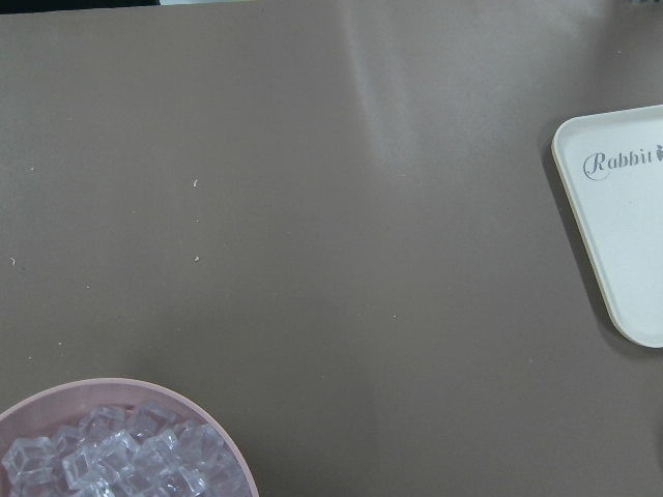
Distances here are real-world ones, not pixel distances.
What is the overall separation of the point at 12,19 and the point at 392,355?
495mm

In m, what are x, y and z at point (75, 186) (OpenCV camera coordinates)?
(-0.229, -0.057, 0.430)

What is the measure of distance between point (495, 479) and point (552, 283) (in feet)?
0.562

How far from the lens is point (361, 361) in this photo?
15.61 inches

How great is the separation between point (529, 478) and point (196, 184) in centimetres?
37.0

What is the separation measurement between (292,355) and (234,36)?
1.054 feet

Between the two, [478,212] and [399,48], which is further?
[399,48]

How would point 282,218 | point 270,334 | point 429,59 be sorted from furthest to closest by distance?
point 429,59, point 282,218, point 270,334

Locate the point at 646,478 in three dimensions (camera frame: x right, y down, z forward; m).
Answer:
(0.250, 0.181, 0.380)

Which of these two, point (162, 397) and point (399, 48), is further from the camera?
point (399, 48)

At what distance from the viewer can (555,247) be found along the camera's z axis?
433mm

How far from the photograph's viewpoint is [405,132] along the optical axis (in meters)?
0.461

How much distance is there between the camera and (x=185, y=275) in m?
0.411

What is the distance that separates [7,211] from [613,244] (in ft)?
1.771

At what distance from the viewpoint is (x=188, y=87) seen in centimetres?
46.4

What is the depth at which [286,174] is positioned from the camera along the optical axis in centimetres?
44.3

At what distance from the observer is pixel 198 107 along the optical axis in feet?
1.506

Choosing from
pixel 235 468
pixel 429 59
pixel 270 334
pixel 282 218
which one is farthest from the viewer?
pixel 429 59

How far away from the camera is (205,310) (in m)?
0.403

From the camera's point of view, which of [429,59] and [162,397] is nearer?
[162,397]

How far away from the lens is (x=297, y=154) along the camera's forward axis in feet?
1.473

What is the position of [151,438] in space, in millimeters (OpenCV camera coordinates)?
(-122, 127, 325)

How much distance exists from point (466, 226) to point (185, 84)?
0.980 ft
